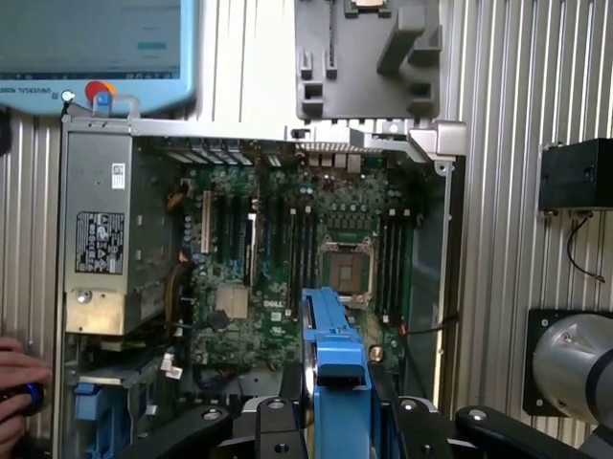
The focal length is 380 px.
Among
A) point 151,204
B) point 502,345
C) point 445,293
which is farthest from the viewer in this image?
point 502,345

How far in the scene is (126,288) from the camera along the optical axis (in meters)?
0.391

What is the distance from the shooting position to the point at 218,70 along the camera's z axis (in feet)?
1.796

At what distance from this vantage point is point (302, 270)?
0.532 m

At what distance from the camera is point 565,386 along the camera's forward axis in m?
0.502

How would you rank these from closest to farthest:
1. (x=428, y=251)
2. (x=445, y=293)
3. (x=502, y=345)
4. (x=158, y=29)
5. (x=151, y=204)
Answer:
(x=445, y=293) < (x=151, y=204) < (x=428, y=251) < (x=158, y=29) < (x=502, y=345)

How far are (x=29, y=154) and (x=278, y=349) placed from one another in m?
0.474

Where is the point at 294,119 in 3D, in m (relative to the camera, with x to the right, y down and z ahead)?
(-0.016, -0.168, 0.548)

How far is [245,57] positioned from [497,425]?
56.4 cm

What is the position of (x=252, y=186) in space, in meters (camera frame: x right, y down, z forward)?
(-0.076, -0.067, 0.534)

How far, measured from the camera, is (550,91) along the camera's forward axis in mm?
544

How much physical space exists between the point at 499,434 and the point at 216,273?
48.1 centimetres

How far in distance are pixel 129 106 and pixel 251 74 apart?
0.204 metres

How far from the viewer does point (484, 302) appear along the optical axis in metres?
0.555

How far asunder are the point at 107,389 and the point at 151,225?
0.194 meters

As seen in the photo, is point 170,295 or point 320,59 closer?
point 170,295

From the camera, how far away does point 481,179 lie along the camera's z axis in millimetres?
548

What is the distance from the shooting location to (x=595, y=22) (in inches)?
21.37

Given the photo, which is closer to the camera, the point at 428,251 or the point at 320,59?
the point at 428,251

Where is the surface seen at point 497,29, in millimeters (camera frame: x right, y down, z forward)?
(280, -299, 543)

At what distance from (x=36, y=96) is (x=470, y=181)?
62.5cm

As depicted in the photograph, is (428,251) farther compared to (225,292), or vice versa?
(225,292)

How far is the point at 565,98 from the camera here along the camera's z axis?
1.784 ft
